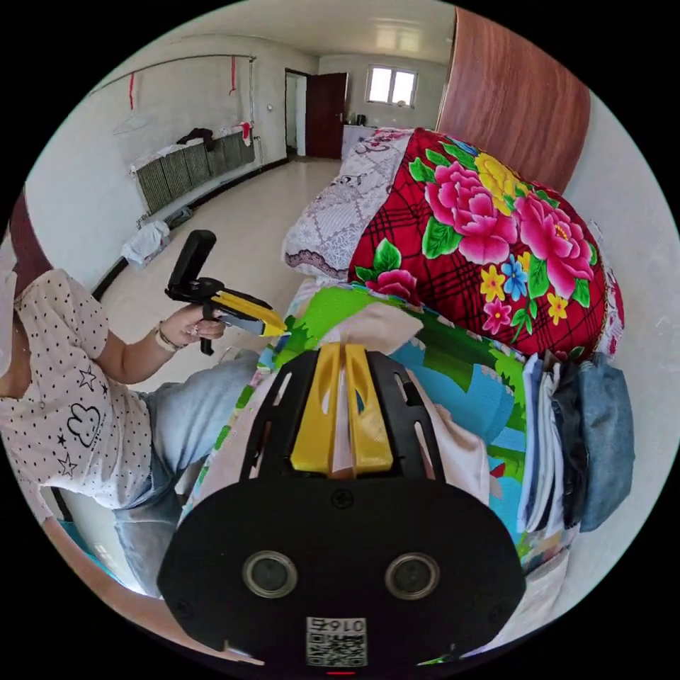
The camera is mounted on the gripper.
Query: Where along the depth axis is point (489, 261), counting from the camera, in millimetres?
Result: 397 mm.
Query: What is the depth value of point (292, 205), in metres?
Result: 2.369 m.
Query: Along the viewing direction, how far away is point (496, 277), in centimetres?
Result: 39.7 cm.
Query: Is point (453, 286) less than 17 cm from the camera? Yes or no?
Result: No.
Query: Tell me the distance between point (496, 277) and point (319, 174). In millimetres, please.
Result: 4369 mm.
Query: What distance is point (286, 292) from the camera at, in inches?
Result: 60.5 in.
